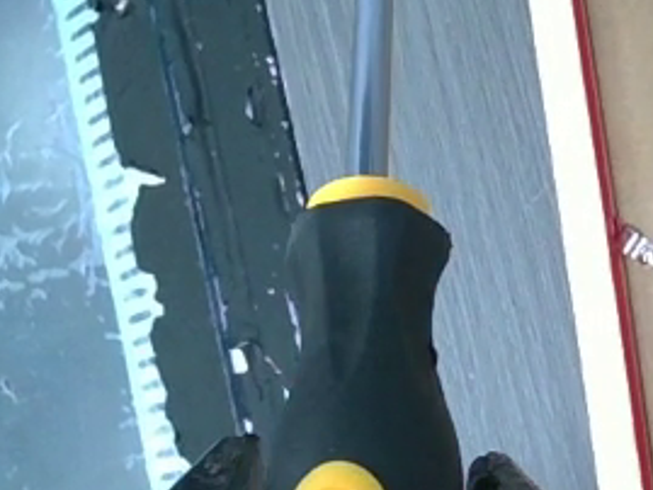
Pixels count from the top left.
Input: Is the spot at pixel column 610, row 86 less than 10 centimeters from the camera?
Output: No.
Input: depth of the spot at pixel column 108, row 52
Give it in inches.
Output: 20.3 inches.
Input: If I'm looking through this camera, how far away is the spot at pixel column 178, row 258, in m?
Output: 0.486 meters.
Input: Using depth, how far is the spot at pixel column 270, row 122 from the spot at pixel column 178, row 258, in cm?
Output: 7.9 centimeters.
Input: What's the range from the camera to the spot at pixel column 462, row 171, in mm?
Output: 396 millimeters.
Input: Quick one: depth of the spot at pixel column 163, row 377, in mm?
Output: 493 millimeters.
